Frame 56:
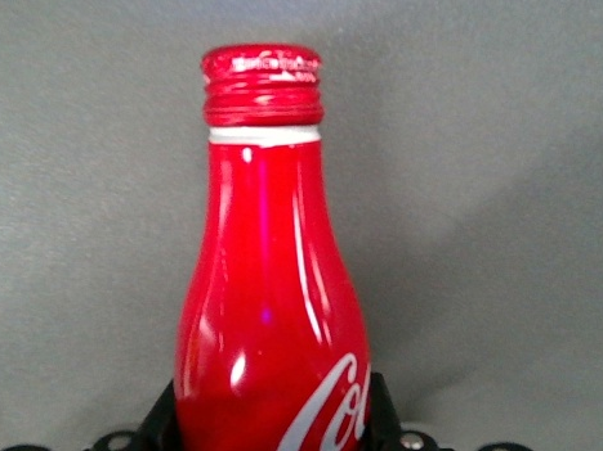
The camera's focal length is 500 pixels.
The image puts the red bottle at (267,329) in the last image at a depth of 11.1 centimetres.
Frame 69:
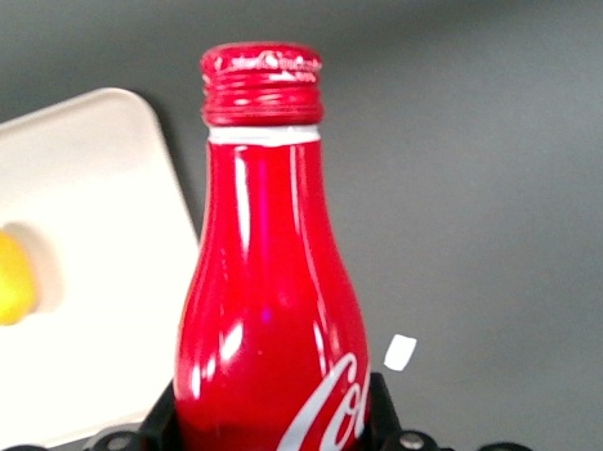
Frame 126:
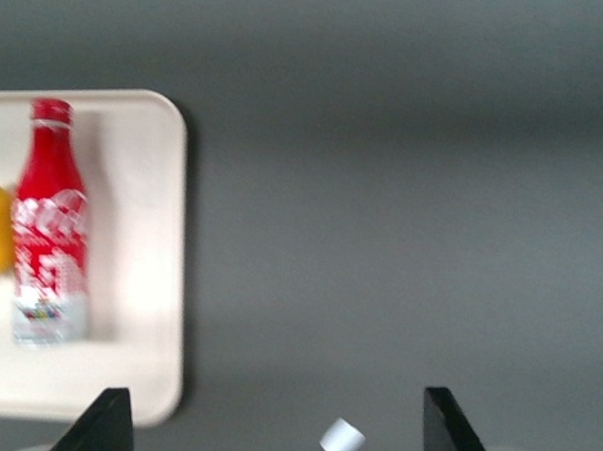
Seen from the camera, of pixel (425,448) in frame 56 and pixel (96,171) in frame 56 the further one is pixel (96,171) in frame 56.
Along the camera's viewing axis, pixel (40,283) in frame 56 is 15.8 centimetres out.
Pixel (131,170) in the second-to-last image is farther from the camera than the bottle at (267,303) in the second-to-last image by 29.4 centimetres.
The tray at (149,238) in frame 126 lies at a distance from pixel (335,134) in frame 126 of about 17.4 centimetres.
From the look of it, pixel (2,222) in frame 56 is 15.4 centimetres from the camera.
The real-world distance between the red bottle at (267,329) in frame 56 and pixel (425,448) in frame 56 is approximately 4.2 centimetres.
